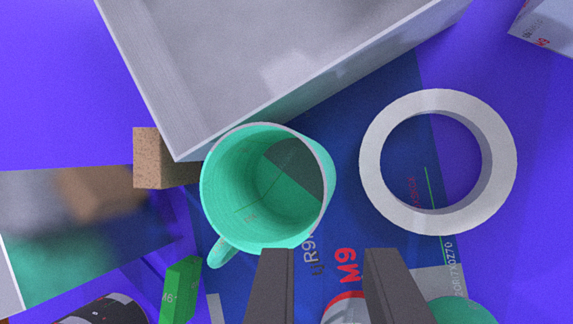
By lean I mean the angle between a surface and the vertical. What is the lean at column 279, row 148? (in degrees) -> 90
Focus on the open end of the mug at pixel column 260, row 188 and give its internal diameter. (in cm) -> 7.7
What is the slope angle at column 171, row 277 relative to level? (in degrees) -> 0
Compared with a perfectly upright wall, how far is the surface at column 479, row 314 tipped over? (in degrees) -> 0
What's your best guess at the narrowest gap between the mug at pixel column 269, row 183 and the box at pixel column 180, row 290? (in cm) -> 4.1
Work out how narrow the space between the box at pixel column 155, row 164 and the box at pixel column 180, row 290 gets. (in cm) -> 6.8
